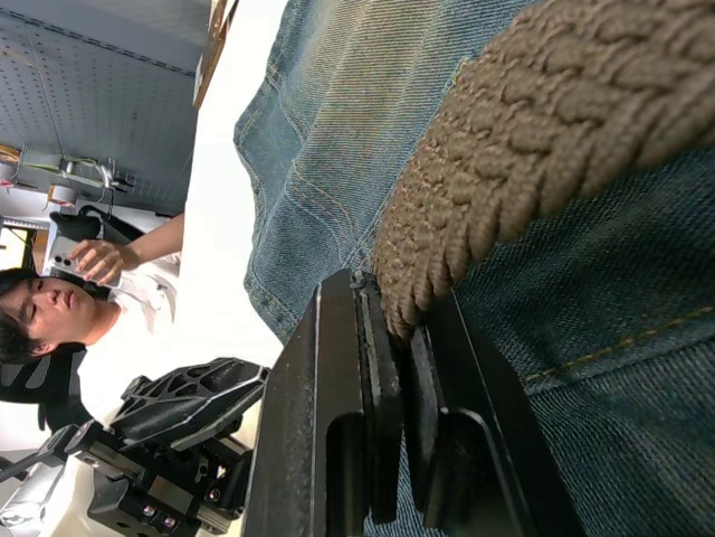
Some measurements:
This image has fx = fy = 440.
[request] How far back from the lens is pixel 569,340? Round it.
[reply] I'd estimate 9 centimeters.
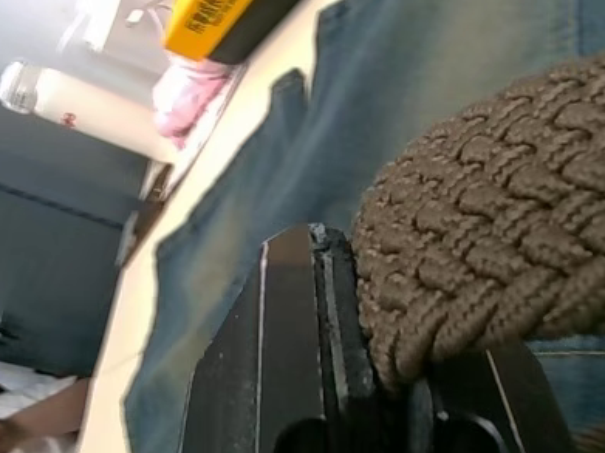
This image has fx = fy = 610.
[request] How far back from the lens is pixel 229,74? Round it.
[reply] I'd estimate 64 centimeters.
